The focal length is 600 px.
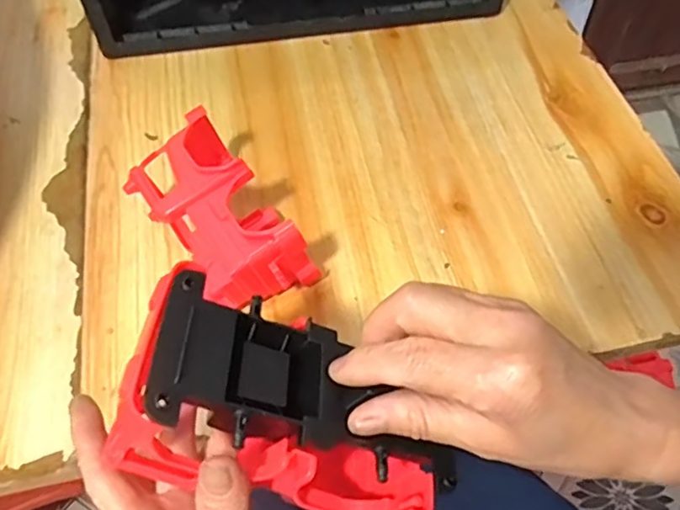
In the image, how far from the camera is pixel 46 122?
0.582 m

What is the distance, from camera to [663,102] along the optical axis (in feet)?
4.386

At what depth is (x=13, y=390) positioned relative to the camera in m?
0.431

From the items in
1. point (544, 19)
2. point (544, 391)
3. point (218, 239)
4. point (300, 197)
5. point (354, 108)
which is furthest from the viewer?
point (544, 19)

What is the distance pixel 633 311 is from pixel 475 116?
233 millimetres

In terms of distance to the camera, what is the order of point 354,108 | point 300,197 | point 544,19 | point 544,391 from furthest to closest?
point 544,19, point 354,108, point 300,197, point 544,391

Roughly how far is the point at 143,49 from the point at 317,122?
0.213m

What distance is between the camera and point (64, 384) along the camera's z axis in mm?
433

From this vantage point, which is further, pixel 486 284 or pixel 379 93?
pixel 379 93

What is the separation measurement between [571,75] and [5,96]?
1.878 ft

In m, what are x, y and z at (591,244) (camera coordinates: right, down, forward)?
(0.206, -0.009, 0.492)

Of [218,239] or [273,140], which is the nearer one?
[218,239]

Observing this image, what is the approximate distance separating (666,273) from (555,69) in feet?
0.805

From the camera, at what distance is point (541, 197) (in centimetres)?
51.9

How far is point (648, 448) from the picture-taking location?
250 millimetres

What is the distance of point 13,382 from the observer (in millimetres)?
434

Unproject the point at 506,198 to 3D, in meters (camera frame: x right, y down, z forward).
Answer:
(0.144, -0.049, 0.520)

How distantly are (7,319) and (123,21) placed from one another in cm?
33.7

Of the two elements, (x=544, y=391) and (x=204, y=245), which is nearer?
(x=544, y=391)

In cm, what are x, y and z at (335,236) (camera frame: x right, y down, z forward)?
(-0.4, -1.5, 49.9)

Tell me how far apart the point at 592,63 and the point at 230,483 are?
554 mm

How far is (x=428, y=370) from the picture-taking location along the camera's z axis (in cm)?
23.6

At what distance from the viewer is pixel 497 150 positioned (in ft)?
1.811
